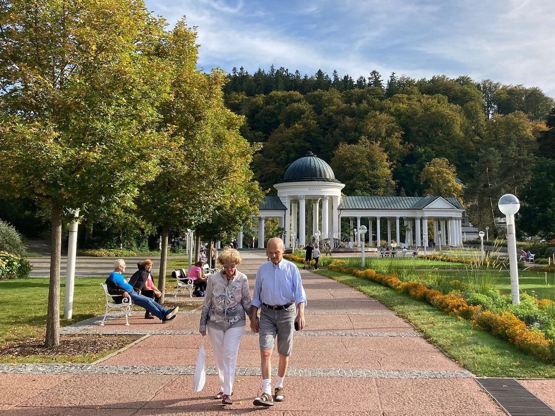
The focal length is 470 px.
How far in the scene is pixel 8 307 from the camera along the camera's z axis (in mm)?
11383

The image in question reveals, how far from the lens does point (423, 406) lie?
4672 mm

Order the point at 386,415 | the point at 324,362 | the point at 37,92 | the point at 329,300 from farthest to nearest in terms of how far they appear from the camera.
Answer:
the point at 329,300 > the point at 37,92 > the point at 324,362 > the point at 386,415

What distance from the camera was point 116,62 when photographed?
26.5ft

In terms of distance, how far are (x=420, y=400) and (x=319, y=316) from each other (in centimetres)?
557

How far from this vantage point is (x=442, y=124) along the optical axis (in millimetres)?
78938

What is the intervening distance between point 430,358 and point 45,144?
626 centimetres

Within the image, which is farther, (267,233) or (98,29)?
(267,233)

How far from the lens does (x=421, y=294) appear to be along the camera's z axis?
1284 centimetres

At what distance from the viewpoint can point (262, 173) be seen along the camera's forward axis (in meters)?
79.1

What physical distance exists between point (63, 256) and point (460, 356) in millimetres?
36801

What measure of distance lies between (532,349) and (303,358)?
337 cm

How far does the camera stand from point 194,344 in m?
7.61

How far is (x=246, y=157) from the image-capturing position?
20.8 m

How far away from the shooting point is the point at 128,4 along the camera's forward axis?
9391 millimetres

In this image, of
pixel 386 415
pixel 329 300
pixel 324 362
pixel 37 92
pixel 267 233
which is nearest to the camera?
pixel 386 415

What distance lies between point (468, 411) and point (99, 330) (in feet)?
22.3

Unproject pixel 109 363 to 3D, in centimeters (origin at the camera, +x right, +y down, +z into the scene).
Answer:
(-228, 212, 634)

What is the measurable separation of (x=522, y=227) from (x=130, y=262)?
2944 centimetres

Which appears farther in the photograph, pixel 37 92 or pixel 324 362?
pixel 37 92

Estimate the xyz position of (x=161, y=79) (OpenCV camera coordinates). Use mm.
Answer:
(-2565, -2864, 10367)

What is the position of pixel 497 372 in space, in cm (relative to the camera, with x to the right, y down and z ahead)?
(278, 209, 591)

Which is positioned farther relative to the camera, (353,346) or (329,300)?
(329,300)
